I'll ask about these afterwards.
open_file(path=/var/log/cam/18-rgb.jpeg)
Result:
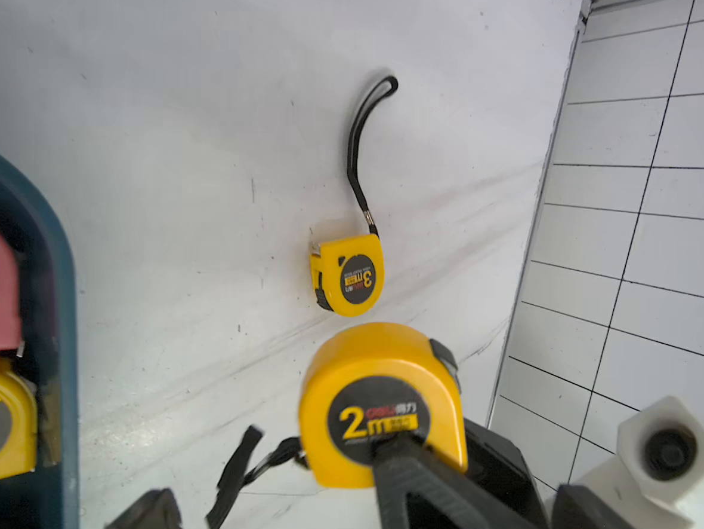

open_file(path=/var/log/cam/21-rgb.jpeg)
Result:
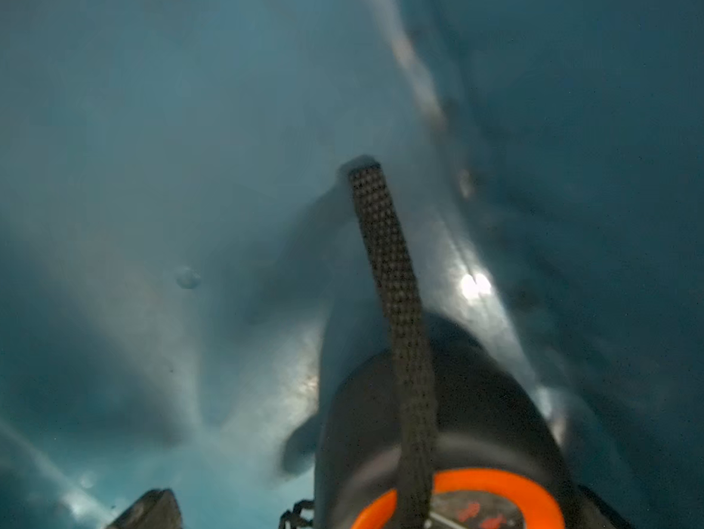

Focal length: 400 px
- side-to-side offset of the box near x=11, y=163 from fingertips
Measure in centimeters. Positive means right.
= -6.8
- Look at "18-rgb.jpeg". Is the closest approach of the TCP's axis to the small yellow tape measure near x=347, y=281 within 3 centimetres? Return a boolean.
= False
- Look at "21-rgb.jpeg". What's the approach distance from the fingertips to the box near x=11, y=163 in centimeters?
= 1.9
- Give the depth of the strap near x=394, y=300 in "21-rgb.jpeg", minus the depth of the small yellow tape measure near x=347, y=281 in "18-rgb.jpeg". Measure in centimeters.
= -21.0
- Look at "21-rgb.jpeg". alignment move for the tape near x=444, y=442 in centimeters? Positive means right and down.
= +1.8, -2.7
